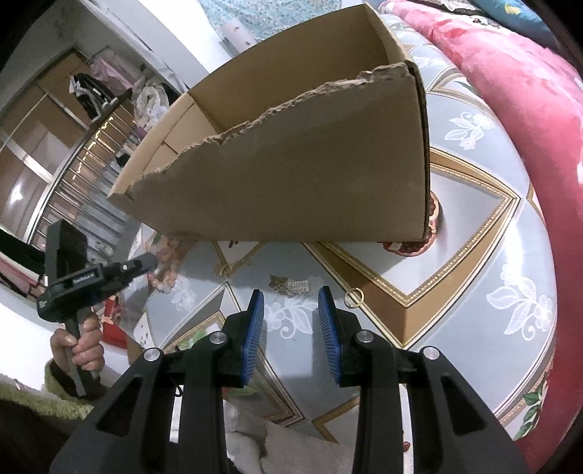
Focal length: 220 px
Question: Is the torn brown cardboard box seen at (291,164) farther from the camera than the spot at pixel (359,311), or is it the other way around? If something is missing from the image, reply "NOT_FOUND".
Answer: The spot at pixel (359,311)

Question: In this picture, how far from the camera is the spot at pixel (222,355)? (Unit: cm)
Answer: Around 7.1cm

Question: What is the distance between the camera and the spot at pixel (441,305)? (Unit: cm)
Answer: Around 10.6cm

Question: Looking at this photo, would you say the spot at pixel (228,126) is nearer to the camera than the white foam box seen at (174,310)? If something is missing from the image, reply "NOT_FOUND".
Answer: NOT_FOUND

